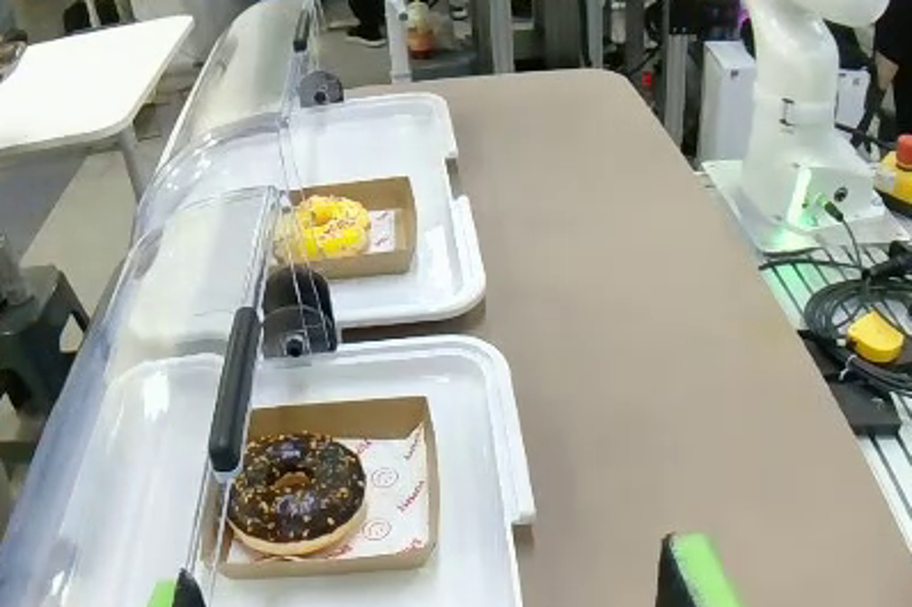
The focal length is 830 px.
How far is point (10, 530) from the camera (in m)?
0.49
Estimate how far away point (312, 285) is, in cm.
62.5
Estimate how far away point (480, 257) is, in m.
0.70
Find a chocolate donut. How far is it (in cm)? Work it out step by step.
Position in the image: (299, 486)
Endpoints: (232, 494), (363, 494)
Size in the image = 363 − 232 = 131 px
Actual size ≈ 8.3 cm
Distance from the camera = focal length × actual size / size in the image = 830 × 8.3 / 131 = 52.6 cm
